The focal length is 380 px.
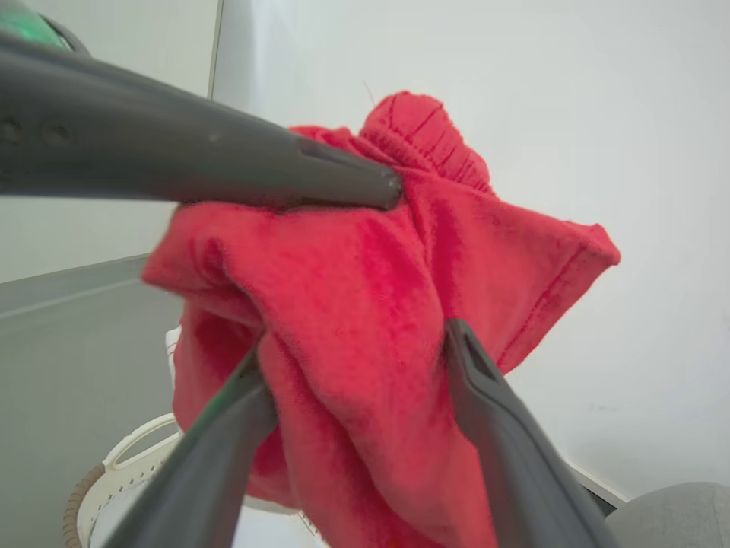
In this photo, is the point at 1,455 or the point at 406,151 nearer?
the point at 406,151

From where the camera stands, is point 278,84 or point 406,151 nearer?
point 406,151

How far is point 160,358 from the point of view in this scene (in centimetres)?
75.2

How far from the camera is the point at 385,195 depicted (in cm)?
11.5

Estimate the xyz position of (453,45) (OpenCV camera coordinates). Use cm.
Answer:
(15.3, -39.5, 66.2)

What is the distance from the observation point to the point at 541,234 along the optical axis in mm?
128

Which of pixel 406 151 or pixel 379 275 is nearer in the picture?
pixel 379 275

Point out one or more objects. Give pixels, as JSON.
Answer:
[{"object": "basket", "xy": [109, 472]}]

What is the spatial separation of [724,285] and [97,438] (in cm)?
98.3

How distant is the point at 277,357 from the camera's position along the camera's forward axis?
81mm

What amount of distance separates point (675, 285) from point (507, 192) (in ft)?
0.972

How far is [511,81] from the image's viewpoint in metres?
0.621

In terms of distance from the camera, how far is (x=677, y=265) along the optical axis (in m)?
0.533

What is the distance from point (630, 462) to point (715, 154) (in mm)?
522

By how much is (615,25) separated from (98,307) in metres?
1.066

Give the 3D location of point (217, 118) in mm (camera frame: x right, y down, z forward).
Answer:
(-29, -30, 75)

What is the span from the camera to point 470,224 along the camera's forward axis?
12.5 centimetres

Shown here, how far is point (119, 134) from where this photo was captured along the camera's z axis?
0.064 m
